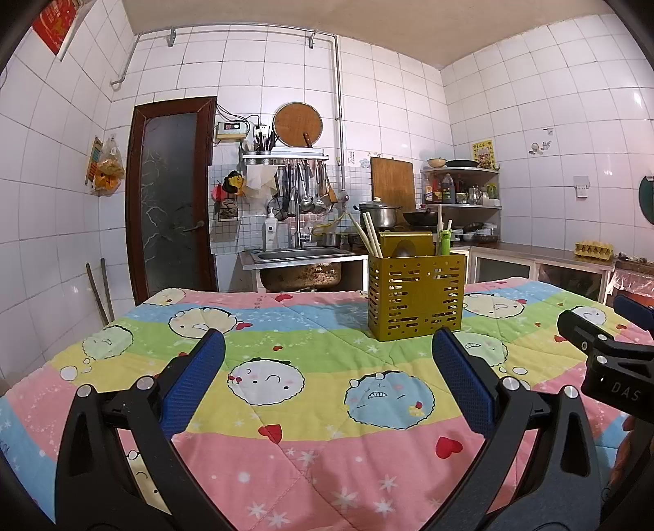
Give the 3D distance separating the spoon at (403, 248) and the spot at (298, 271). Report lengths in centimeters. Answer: About 88.5 cm
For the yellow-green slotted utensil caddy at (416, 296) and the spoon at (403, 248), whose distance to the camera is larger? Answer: The spoon
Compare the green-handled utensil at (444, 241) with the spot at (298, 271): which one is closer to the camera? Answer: The green-handled utensil at (444, 241)
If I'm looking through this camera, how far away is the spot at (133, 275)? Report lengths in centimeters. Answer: About 137.0 cm
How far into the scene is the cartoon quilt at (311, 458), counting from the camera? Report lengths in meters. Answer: About 0.159 m
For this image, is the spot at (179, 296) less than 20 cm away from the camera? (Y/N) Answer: N
